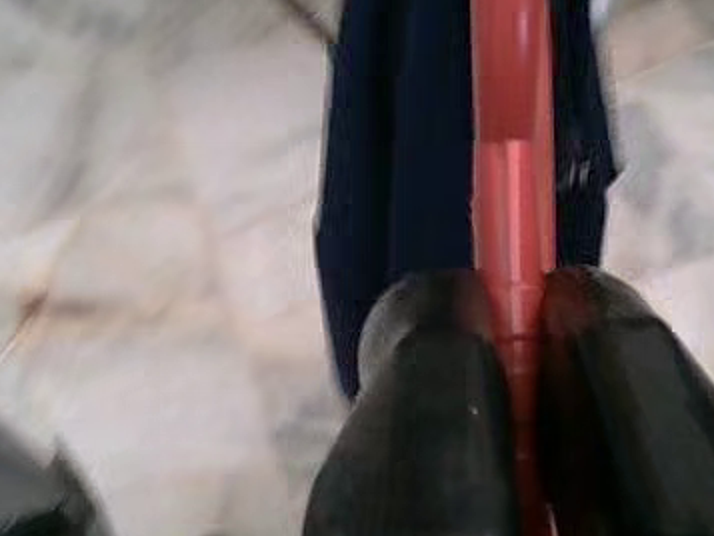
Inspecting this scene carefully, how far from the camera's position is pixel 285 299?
0.923 m

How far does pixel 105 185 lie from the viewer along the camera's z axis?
1044 millimetres

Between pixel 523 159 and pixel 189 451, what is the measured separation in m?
0.798

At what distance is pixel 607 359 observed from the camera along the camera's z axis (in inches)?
2.69

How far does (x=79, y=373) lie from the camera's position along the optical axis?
2.950 feet

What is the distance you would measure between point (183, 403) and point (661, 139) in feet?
2.116

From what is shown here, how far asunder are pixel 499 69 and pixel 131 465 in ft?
2.683

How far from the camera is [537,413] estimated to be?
0.266 feet

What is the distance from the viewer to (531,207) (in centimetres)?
9.0

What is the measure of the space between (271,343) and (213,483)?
0.164m

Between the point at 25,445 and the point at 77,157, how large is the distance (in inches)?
28.23

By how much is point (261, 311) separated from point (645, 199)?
0.467 m

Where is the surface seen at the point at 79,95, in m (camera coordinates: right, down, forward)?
(-0.380, -0.238, 1.138)

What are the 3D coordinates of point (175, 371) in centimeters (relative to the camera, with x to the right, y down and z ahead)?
(-19.7, 11.3, 89.1)

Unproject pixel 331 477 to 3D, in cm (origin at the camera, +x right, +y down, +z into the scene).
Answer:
(-0.2, 1.7, 6.6)

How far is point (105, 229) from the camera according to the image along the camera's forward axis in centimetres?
100.5

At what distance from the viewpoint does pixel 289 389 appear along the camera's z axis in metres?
0.863

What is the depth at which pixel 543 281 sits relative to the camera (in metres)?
0.088
